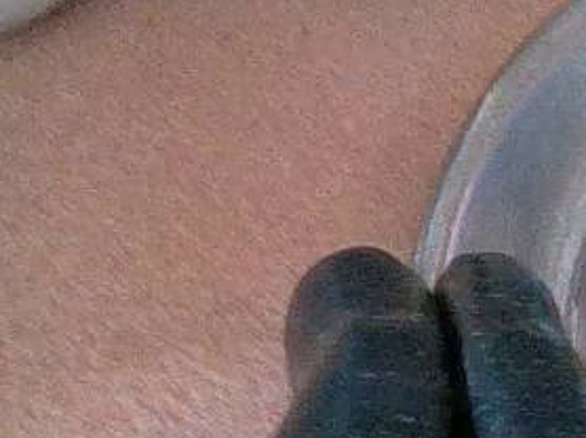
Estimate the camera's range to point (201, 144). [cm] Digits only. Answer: 16.8
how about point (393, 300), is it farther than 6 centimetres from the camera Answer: Yes
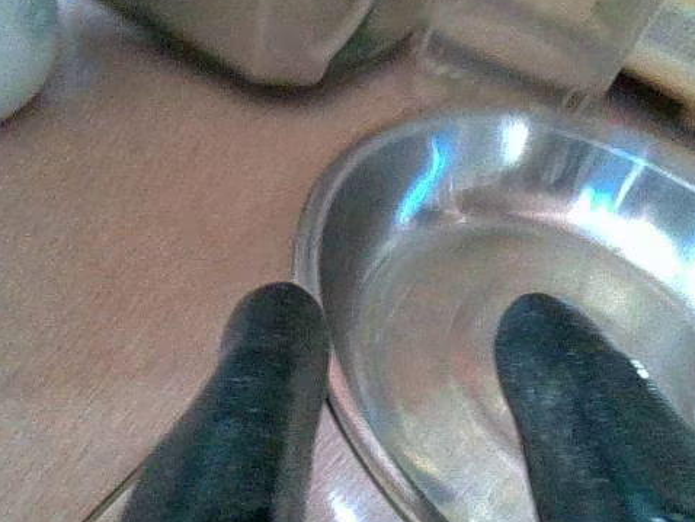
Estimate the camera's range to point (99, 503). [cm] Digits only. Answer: 11.6
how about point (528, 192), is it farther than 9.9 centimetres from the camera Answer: Yes
